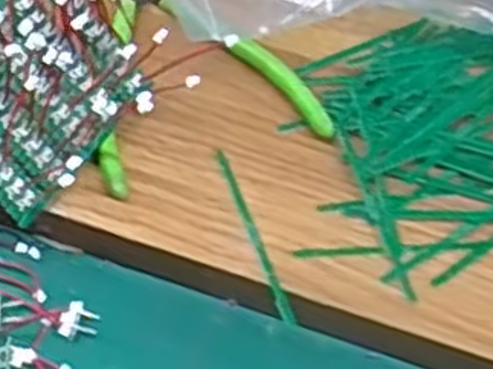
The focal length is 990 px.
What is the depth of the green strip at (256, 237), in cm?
42.0
